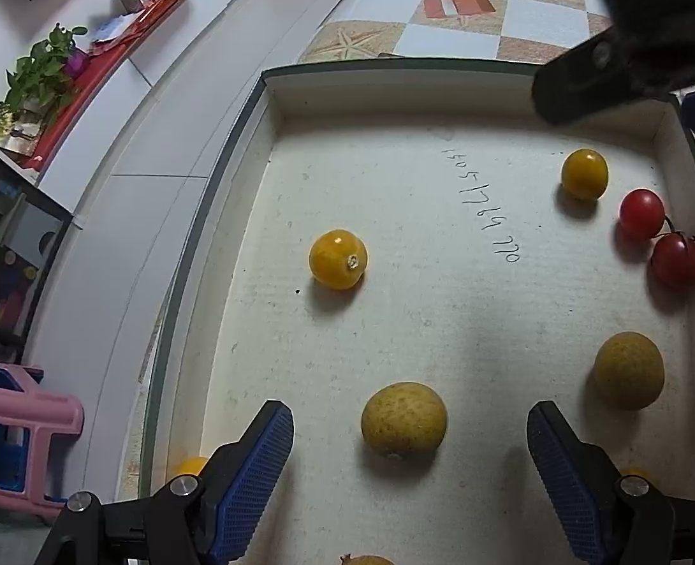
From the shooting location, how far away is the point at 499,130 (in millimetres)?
170

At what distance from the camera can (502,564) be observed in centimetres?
10.4

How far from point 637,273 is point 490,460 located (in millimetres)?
98

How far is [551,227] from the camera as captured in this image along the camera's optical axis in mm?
146

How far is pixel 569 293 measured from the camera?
0.14 meters

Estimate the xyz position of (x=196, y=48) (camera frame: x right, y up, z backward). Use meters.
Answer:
(-0.687, 1.000, -1.393)

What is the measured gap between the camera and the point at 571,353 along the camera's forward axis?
12.6 cm

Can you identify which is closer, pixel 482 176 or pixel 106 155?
pixel 482 176

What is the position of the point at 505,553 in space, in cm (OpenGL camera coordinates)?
(5.2, -9.6, -10.6)

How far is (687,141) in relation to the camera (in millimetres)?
118

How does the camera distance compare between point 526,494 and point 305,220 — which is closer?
point 526,494

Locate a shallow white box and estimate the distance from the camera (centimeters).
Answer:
(278, 134), 20.3 centimeters

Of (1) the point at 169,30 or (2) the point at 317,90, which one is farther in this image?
(1) the point at 169,30

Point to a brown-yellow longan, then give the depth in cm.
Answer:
[403, 418], 11.1 cm

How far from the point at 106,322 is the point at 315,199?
104.9cm

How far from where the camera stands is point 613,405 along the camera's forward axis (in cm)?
10.7

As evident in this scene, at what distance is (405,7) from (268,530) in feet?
1.07

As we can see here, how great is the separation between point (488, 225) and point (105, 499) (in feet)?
3.62

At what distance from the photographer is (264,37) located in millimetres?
1309

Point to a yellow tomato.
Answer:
(339, 257)
